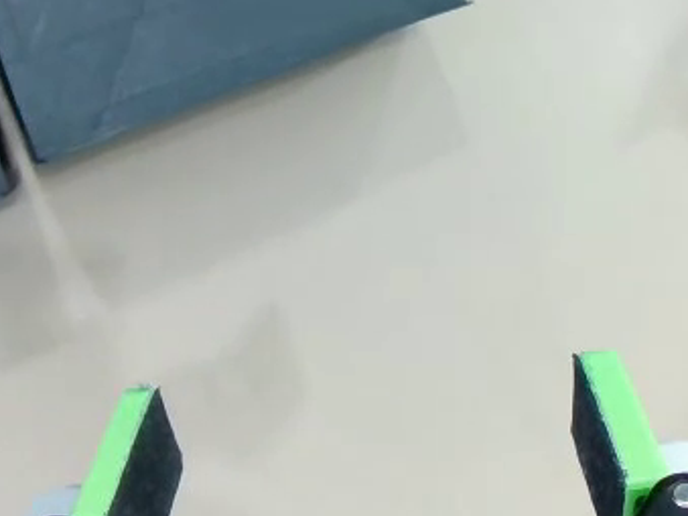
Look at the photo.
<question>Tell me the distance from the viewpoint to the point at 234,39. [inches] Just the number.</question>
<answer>12</answer>
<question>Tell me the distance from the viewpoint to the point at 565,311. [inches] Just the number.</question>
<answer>16</answer>
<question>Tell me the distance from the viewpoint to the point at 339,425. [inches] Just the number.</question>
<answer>15</answer>
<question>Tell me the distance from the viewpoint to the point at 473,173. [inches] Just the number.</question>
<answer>16</answer>
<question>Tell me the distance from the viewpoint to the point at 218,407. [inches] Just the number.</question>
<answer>14</answer>
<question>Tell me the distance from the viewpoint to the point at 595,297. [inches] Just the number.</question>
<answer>17</answer>
